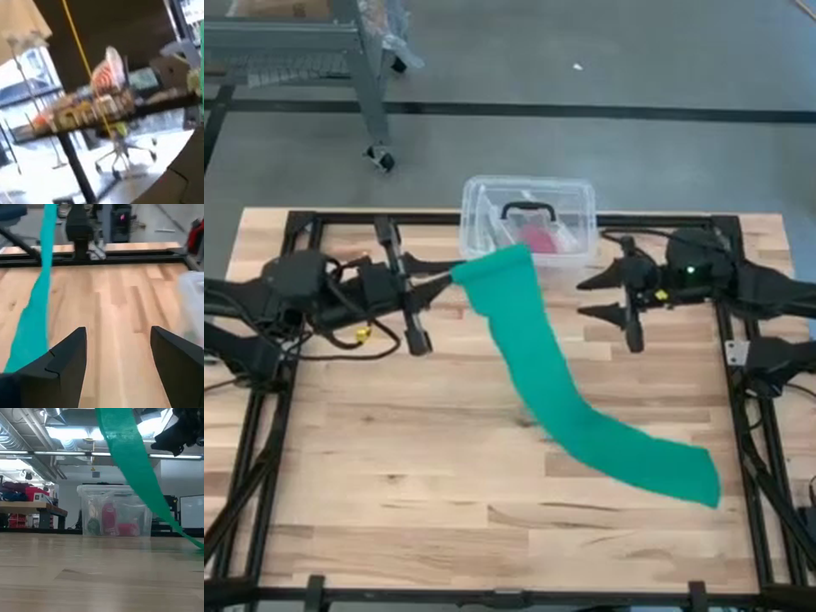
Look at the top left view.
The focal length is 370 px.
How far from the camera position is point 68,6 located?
13.063ft

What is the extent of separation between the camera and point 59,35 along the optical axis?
421.9 cm

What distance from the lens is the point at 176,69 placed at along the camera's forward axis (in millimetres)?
2428

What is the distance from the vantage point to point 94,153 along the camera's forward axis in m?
4.213

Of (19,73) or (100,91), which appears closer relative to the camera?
(100,91)

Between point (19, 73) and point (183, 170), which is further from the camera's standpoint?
point (19, 73)

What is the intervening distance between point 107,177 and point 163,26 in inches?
62.96

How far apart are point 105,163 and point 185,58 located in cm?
178.5

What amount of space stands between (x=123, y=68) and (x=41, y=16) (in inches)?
47.33

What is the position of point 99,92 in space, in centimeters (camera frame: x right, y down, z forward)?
(-0.3, -7.1, 284.2)

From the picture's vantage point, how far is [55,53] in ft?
14.192

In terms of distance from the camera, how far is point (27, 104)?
4.769 metres

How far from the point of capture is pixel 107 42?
3.851m

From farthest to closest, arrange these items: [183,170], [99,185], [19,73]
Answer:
[19,73], [99,185], [183,170]

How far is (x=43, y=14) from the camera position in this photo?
4.220 meters

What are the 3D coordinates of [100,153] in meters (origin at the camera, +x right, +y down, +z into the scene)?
(0.012, 0.563, 4.130)

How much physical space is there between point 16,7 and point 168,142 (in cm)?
227.0

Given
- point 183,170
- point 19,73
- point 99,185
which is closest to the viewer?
point 183,170

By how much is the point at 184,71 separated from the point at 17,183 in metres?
3.047

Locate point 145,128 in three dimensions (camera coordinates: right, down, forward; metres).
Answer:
(0.472, 0.272, 3.852)

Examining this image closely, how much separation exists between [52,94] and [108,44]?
102.1cm

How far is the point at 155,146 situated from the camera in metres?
3.752

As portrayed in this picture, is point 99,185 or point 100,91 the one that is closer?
point 100,91
